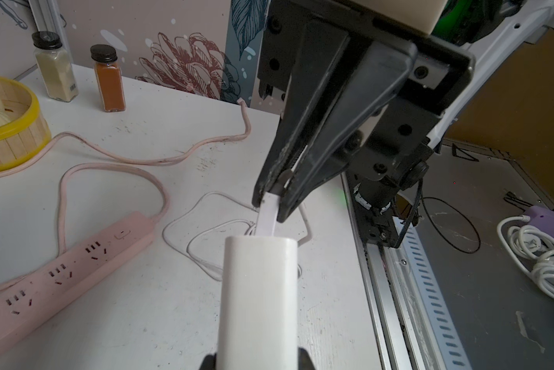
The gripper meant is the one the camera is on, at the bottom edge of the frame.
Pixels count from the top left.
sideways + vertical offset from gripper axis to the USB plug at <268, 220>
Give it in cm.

The sideways and vertical offset from the gripper's axis to the USB plug at <268, 220> is 0.8 centimetres right and 3.8 centimetres up.

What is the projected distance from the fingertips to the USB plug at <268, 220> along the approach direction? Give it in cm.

3.0 centimetres from the fingertips.

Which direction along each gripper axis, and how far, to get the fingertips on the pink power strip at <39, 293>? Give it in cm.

Shift 22.5 centimetres left, 11.1 centimetres down and 15.3 centimetres forward.

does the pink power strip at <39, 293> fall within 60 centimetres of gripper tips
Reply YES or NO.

YES.

